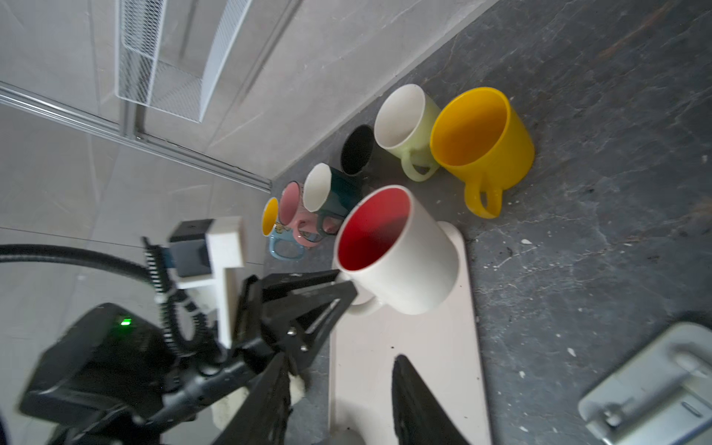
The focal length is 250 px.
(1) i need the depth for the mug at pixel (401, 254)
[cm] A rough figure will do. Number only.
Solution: 18
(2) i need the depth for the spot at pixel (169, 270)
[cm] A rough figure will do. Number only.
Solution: 18
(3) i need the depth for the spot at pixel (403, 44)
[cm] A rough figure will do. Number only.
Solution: 47
